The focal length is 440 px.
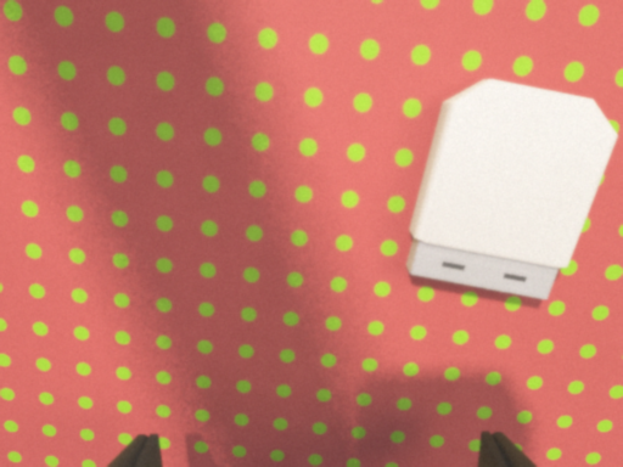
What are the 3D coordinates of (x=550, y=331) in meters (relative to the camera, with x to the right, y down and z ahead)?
(0.062, 0.025, 0.115)

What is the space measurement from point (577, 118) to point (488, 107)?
19 mm

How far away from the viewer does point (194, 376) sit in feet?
0.401

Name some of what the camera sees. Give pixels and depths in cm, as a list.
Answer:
- plug (508, 186): 9.5 cm

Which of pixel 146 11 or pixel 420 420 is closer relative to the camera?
pixel 146 11

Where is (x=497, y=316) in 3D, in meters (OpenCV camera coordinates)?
(0.048, 0.021, 0.114)

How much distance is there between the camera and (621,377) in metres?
0.118

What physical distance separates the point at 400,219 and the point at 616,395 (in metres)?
0.078

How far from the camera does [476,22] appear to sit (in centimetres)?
9.4

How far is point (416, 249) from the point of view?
0.102 meters

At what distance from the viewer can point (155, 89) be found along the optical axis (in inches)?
3.95

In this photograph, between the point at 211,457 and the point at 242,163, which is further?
the point at 211,457

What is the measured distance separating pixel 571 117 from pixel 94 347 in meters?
0.128

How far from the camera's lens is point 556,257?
10.0 cm

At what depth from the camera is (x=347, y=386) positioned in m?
0.121

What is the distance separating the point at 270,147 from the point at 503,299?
6.9cm

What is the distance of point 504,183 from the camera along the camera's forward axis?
9.5 centimetres

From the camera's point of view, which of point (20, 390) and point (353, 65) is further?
point (20, 390)
